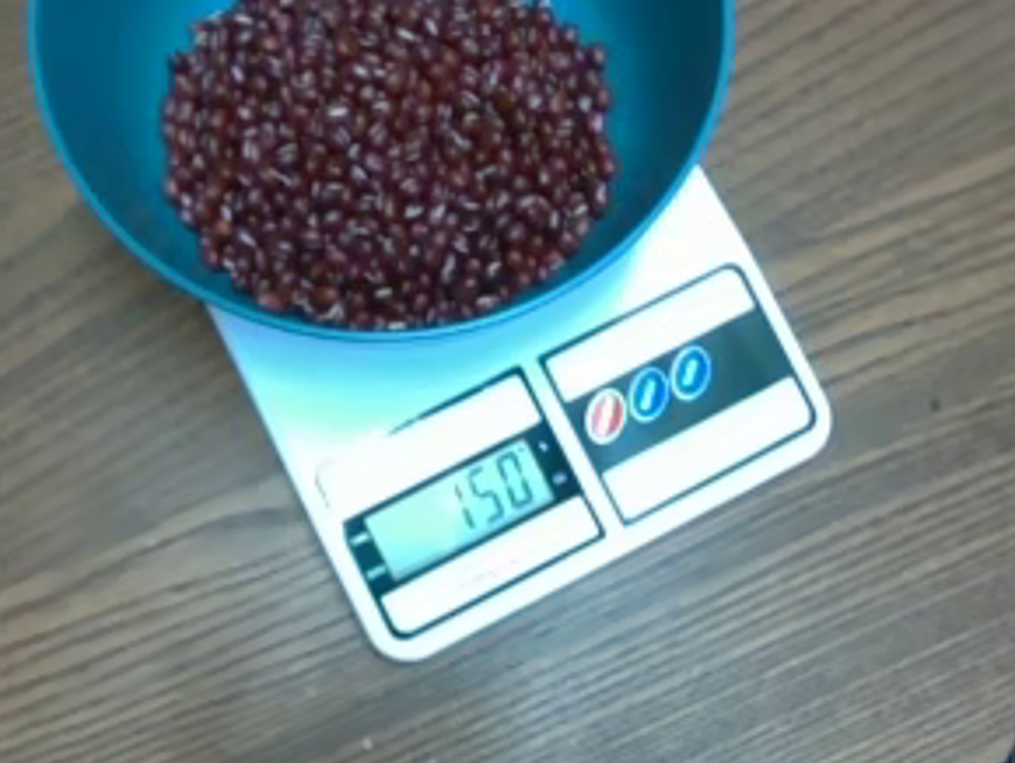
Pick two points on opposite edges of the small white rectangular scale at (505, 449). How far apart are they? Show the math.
Actual size ≈ 15.2 cm
Edges: (302, 497), (759, 268)
Apparent size = √((759 - 302)² + (497 - 268)²) = 511 px
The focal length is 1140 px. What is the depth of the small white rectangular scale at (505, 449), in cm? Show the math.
Depth = focal length · actual size / apparent size = 1140 · 15.2 / 511 = 33.9 cm
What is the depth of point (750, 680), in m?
0.338
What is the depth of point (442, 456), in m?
0.332
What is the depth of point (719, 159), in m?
0.374
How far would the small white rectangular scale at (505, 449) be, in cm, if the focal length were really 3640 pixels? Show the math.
Depth = focal length · actual size / apparent size = 3640 · 15.2 / 511 = 108.3 cm
